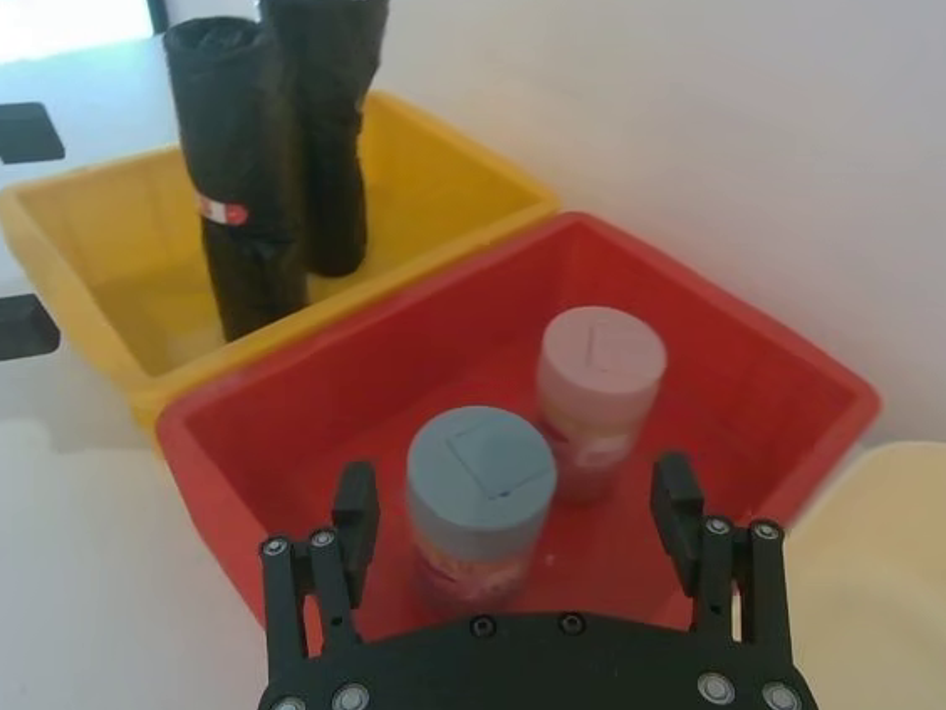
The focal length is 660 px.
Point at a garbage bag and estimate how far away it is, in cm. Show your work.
Location: (242, 167)
Endpoints: (193, 184), (296, 161)
Apparent size = √((296 - 193)² + (184 - 161)²) = 106 px
True size ≈ 4.6 cm
Depth = focal length · true size / apparent size = 660 · 4.6 / 106 = 28.6 cm
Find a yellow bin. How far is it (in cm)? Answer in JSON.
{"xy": [104, 235], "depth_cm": 33.9}
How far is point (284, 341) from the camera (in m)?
0.262
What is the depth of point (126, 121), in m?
0.472
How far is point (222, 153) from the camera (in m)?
0.271
